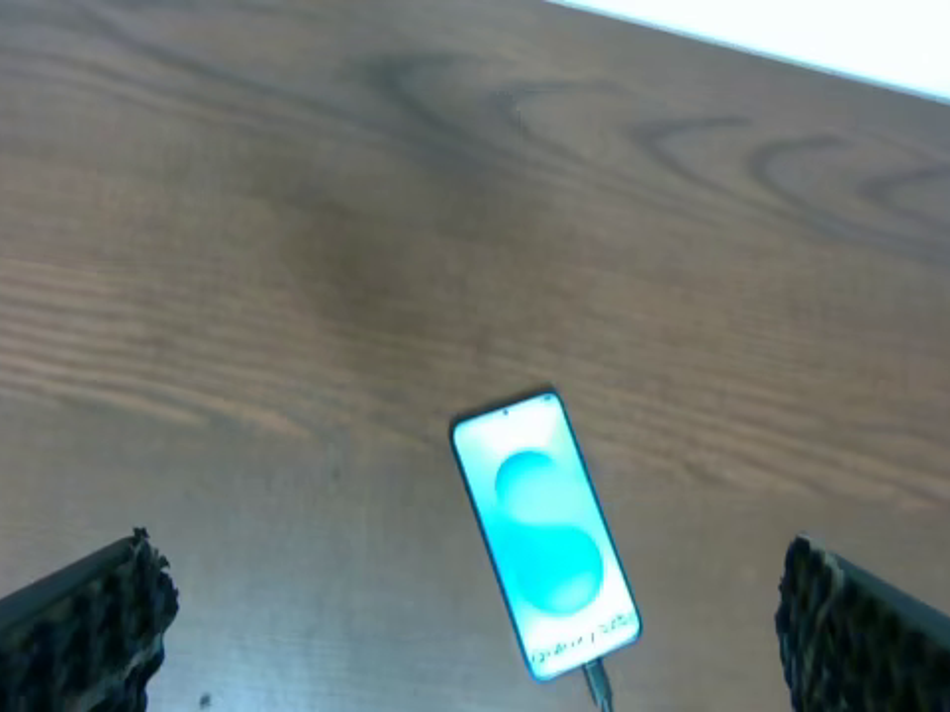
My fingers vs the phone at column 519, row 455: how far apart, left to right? 23 mm right, roughly.
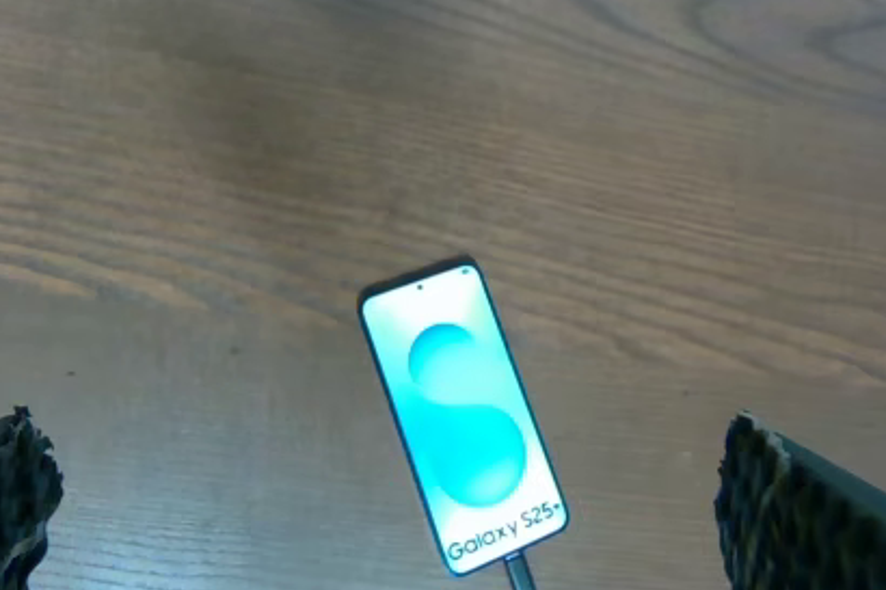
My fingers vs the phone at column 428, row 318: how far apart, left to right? 19 mm right, roughly.
